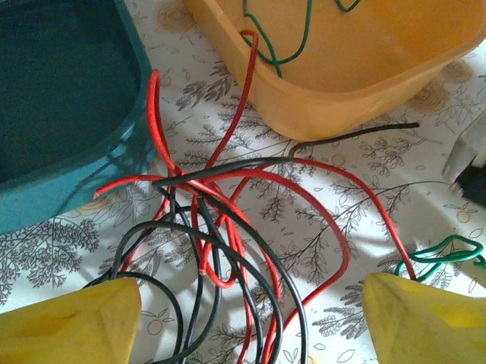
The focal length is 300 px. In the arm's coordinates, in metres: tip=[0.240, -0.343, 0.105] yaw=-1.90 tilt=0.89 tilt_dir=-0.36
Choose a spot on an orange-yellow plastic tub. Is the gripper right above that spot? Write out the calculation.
Orange-yellow plastic tub: at (368, 57)
Where the gripper would land: (246, 302)
Error right in the image ≈ 0.104 m
Error up in the image ≈ 0.189 m
Image right, in the arm's axes = (cos(yaw), sin(yaw)) = (cos(-1.90), sin(-1.90)) = (-0.323, -0.946)
Image up, in the arm's axes = (-sin(yaw), cos(yaw)) = (0.946, -0.323)
Move = error right · image right + error up · image up = 0.104 · (-0.323, -0.946) + 0.189 · (0.946, -0.323) = (0.145, -0.159) m
New position = tip + move = (0.240, -0.343) + (0.145, -0.159) = (0.385, -0.502) m
Length of the move = √(0.145² + (-0.159)²) = 0.215 m
Lined up (within 0.02 m)? 0.215 ≥ 0.02, so no
